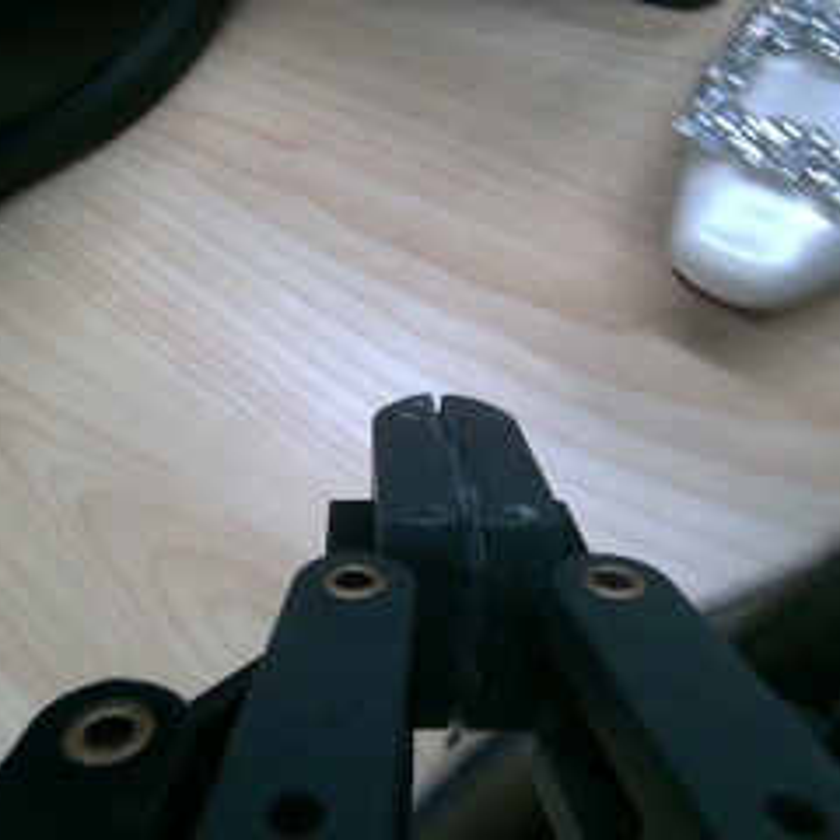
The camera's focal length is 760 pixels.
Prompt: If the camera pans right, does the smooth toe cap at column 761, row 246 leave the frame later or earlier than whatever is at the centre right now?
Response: later

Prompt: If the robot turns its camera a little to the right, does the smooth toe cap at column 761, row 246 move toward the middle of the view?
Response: yes

